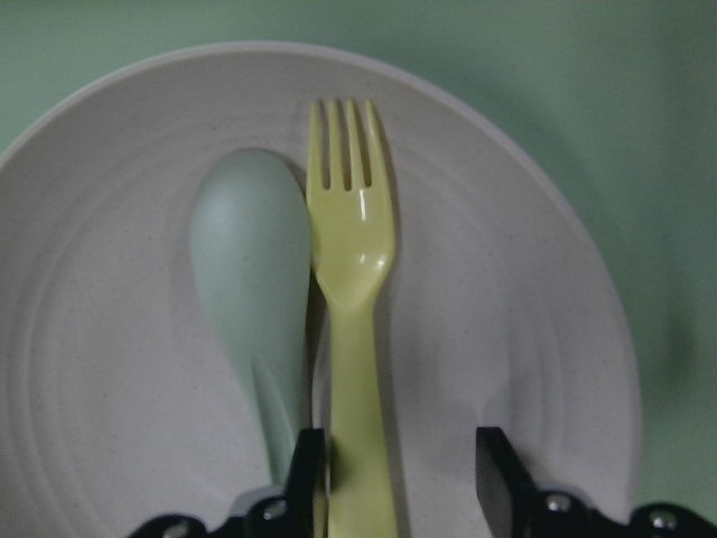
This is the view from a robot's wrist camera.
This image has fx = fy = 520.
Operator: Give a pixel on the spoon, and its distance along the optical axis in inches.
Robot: <249, 258>, 5.7 in
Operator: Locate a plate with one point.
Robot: <504, 315>
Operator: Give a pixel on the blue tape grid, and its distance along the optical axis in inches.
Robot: I don't see a blue tape grid.
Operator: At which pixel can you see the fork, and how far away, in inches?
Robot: <353, 258>, 6.0 in
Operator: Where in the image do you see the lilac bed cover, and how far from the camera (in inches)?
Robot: The camera can't see the lilac bed cover from here.
